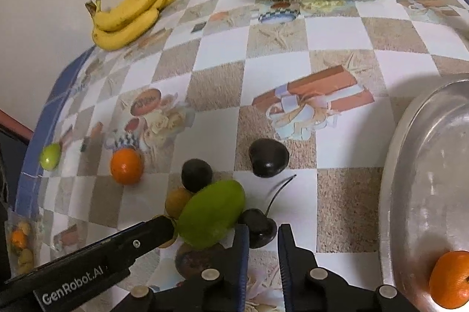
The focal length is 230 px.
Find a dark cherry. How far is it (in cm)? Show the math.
Position in the image: (268, 154)
Opposite edges: (265, 138), (274, 175)
Apparent size = √((274 − 265)² + (175 − 138)²) = 38 px
Actual size ≈ 2.8 cm
Depth = focal length × actual size / apparent size = 230 × 2.8 / 38 = 16.9 cm
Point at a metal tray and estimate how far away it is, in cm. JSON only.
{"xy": [437, 179], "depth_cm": 13.5}
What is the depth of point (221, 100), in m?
0.212
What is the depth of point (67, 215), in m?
0.245
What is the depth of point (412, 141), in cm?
13.2
